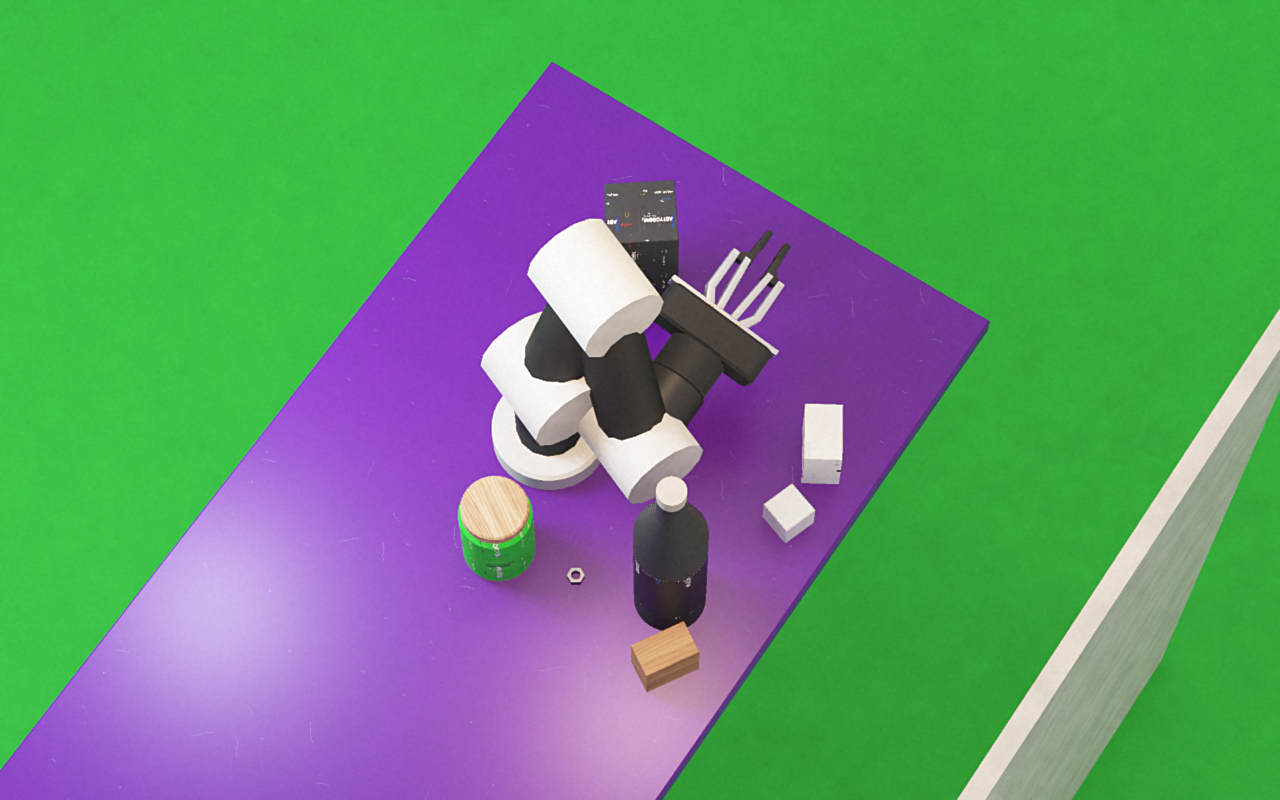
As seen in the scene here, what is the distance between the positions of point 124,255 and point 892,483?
1053 mm

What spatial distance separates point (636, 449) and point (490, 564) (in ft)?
0.664

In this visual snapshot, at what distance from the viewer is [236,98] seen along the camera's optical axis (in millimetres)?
4451

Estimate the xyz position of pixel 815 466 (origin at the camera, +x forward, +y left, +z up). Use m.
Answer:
(3.482, -0.185, -0.070)

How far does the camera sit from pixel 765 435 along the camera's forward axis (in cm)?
354.9

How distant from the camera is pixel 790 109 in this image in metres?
4.442

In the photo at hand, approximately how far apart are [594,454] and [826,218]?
970 millimetres

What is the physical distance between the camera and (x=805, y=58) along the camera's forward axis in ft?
14.676

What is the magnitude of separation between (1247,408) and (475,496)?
0.797 metres

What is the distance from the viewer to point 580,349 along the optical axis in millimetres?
3307

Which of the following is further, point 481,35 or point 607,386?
point 481,35

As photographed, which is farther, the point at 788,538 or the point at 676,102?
the point at 676,102

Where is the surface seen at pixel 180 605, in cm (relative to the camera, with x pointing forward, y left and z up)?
(347.3, 48.2, -21.6)

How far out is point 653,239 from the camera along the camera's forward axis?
11.229 feet

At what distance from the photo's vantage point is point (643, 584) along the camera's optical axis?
336.3 cm

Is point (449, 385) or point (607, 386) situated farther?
point (449, 385)

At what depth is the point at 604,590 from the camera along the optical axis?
136.97 inches
